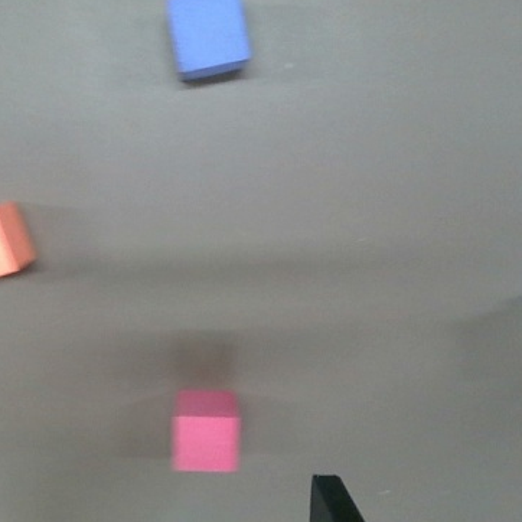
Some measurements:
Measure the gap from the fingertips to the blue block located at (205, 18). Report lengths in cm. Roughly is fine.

39 cm.

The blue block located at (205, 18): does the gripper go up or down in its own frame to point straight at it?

Up.

